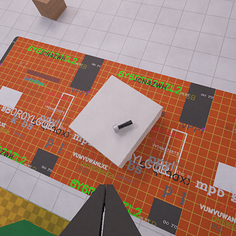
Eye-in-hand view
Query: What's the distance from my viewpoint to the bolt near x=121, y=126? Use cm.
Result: 26.9
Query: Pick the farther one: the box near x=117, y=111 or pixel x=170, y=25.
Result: pixel x=170, y=25
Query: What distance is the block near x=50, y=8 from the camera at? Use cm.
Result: 39.1
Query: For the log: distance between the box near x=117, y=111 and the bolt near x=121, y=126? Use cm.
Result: 2.8
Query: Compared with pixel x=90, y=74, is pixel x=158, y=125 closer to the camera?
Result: yes
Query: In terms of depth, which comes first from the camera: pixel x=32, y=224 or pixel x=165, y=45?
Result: pixel x=165, y=45
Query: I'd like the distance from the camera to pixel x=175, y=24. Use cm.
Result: 37.5
